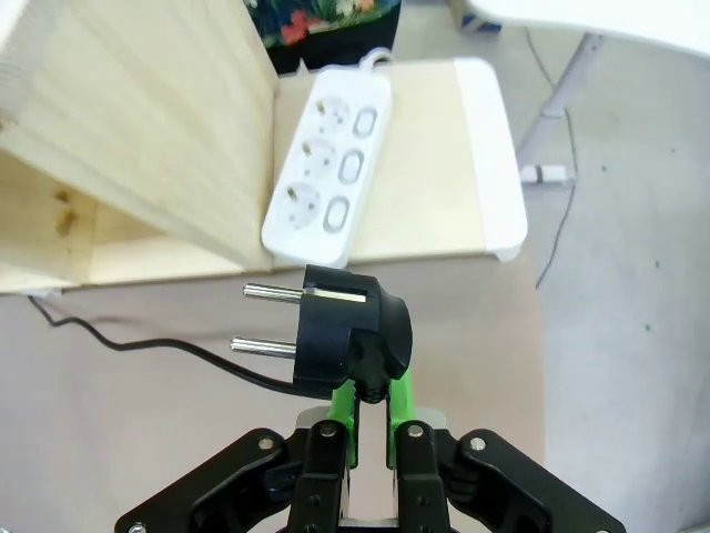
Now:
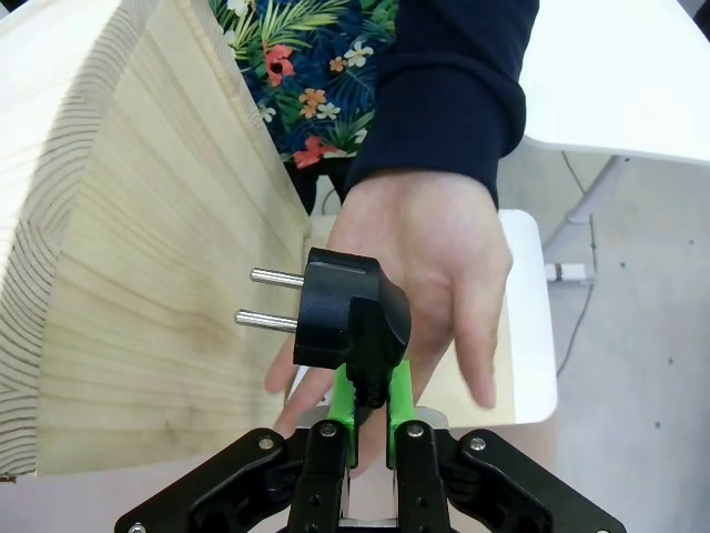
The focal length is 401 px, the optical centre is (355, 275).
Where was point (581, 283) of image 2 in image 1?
[563, 185]
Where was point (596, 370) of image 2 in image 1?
[582, 271]
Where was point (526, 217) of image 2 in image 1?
[485, 67]
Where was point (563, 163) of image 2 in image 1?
[540, 72]
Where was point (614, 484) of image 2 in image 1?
[607, 388]
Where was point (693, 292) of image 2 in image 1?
[678, 200]
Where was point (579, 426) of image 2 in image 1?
[569, 327]
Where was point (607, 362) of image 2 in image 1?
[593, 264]
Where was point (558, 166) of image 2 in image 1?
[535, 74]
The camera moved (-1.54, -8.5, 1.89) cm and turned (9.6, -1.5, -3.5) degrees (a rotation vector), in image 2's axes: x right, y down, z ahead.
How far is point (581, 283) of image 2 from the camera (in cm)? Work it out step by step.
In image 1: (563, 185)
Lens distortion: too large to triangulate
Estimated depth: about 125.5 cm
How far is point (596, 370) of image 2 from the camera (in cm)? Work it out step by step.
In image 1: (582, 271)
Lens distortion: too large to triangulate
Estimated depth: about 115.2 cm
